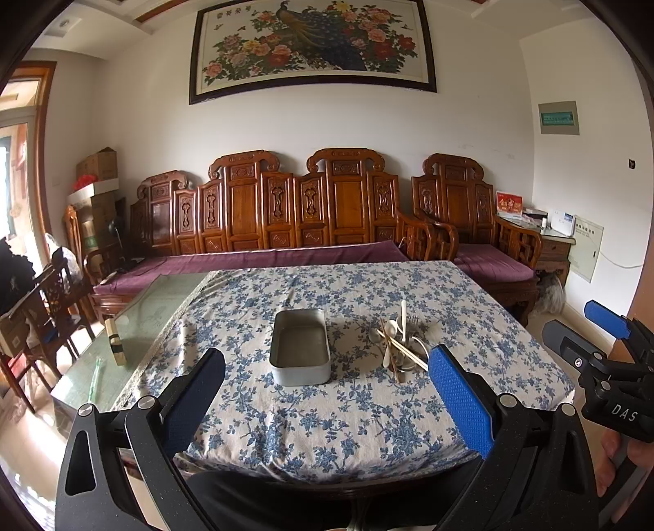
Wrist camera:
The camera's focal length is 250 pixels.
Give the depth of the floral tablecloth @ (327, 429) relative to the camera. Answer in a sentence.
=> From the lens, the floral tablecloth @ (327, 429) is about 14.9in away.
Along the viewing direction, how far away is pixel (440, 264)? Answer in a sentence.
=> From the viewpoint of this photo, pixel (440, 264) is 40.2in away.
Need depth of the metal tin @ (301, 347) from the camera. Answer in a sentence.
=> In this image, the depth of the metal tin @ (301, 347) is roughly 23.0in.
How far from the camera would you say pixel (208, 462) is? Answer in a sentence.
=> Pixel (208, 462) sits 12.2in from the camera.
Is pixel (281, 449) further away from the camera than pixel (296, 75)? Answer yes or no.
=> no
